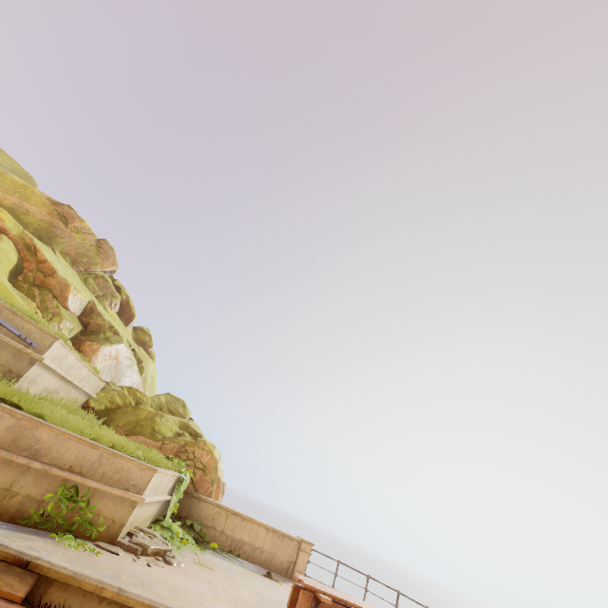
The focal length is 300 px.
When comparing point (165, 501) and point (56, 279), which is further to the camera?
point (56, 279)

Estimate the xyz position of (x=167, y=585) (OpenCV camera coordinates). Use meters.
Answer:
(-2.33, 4.82, 5.20)

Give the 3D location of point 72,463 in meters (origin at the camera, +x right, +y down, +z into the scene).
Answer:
(-4.19, 2.88, 5.50)

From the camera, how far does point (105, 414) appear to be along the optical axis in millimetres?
10766

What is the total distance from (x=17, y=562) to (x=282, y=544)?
27.5ft

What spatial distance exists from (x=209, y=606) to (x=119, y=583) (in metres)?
1.67

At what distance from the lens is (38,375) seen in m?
7.23

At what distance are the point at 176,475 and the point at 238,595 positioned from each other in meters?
3.23

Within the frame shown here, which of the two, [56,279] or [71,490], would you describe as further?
[56,279]

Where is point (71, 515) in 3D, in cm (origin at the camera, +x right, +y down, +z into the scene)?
(-414, 377, 542)

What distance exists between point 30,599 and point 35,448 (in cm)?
208

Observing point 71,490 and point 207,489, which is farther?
point 207,489

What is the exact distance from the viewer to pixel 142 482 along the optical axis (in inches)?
250

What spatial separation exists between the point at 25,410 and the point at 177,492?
491cm

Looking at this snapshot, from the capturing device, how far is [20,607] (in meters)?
3.64

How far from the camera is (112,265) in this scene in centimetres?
1822

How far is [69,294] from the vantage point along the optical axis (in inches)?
525

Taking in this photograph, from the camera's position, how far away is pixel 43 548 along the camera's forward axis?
14.8 ft

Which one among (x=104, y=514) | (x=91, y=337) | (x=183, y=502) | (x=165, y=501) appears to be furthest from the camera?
(x=91, y=337)

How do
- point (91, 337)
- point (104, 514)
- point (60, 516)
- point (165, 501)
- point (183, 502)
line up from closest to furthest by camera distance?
1. point (60, 516)
2. point (104, 514)
3. point (165, 501)
4. point (183, 502)
5. point (91, 337)

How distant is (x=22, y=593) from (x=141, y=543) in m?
2.69

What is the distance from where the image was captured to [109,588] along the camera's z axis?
4.23 metres

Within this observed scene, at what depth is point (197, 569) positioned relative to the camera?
22.0 feet
